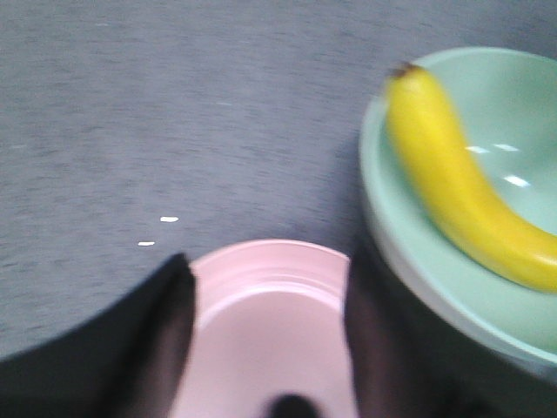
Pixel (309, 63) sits 0.403 metres from the camera.
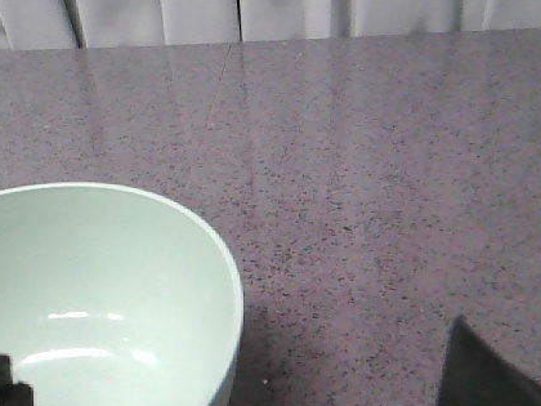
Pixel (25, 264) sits 0.334 metres from the camera.
